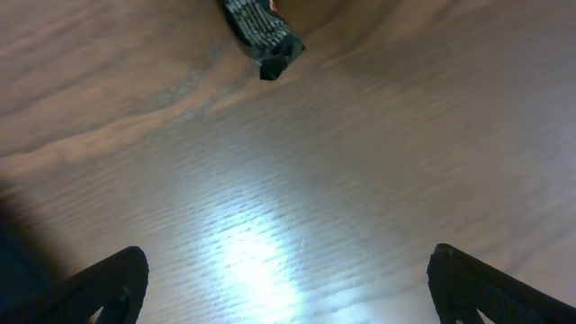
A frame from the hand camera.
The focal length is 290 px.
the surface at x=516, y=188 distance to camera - 0.19 metres
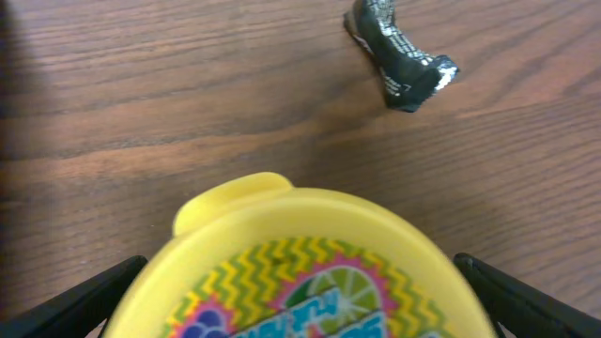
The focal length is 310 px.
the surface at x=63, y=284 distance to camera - 0.12 metres
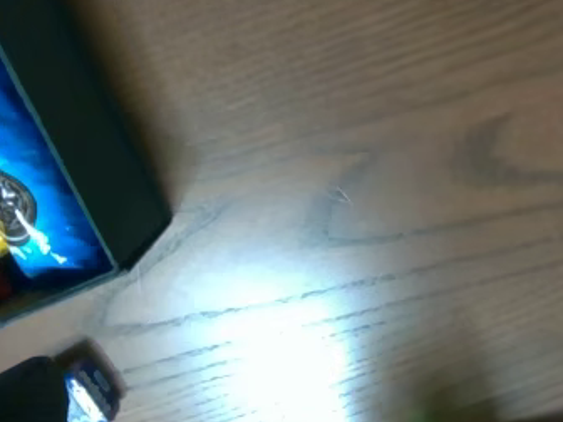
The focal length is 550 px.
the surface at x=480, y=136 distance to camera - 0.29 metres
